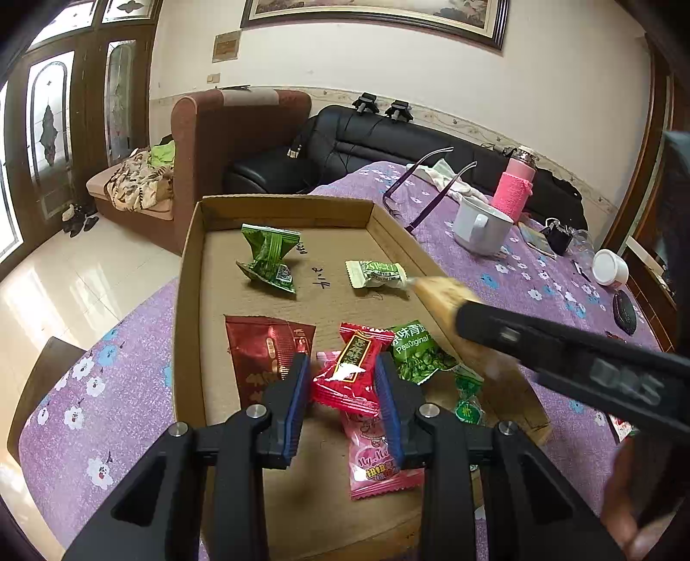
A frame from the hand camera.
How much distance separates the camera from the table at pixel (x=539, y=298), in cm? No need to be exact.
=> 30 centimeters.
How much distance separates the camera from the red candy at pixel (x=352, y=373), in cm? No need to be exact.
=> 12 centimeters.
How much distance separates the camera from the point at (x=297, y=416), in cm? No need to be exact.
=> 8 centimeters.
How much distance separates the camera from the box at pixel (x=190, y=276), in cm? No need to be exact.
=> 18 centimeters.
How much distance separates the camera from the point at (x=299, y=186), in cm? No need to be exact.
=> 135 centimeters.
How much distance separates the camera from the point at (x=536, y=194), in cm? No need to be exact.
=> 119 centimeters.
